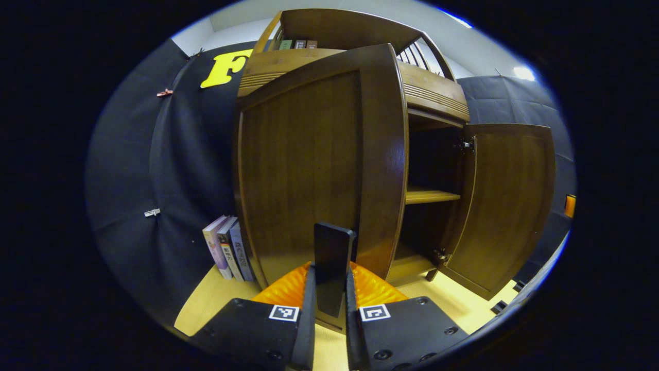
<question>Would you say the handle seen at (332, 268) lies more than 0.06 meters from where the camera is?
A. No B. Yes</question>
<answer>B.</answer>
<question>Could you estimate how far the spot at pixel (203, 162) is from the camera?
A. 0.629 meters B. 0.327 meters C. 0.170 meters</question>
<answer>A.</answer>
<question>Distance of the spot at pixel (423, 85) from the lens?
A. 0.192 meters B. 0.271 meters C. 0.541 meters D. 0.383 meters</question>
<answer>B.</answer>
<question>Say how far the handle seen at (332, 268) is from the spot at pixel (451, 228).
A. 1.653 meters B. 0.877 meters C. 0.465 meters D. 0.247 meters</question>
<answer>C.</answer>
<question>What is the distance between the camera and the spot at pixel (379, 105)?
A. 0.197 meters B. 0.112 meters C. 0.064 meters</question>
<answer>B.</answer>
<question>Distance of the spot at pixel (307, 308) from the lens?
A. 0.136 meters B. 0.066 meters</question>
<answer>B.</answer>
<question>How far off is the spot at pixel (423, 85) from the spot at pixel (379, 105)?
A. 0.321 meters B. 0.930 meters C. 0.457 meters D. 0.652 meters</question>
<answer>A.</answer>
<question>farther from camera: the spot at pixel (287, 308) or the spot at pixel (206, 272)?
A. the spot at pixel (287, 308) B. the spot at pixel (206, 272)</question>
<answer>B.</answer>
